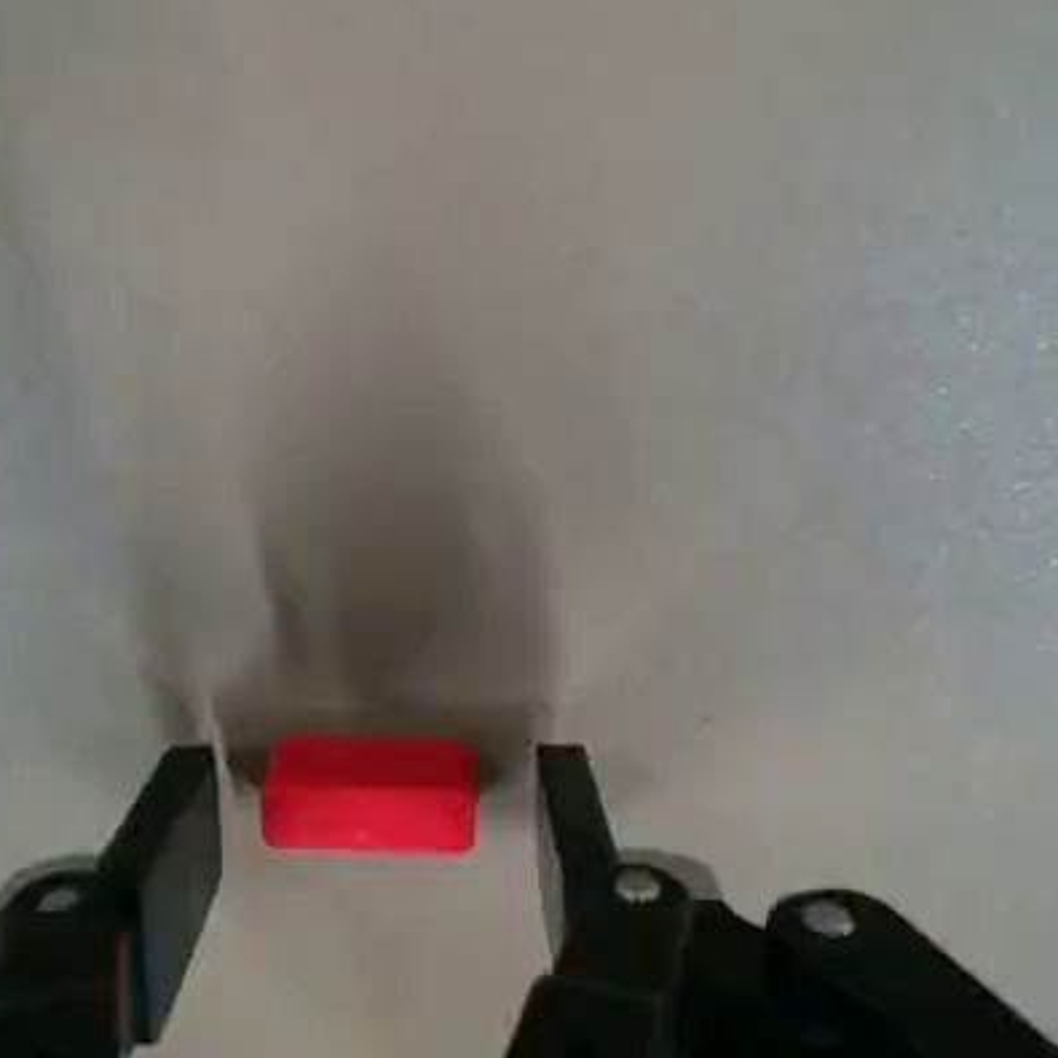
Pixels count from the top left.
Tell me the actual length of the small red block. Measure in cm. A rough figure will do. 3
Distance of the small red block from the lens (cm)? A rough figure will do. 15
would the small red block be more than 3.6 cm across No
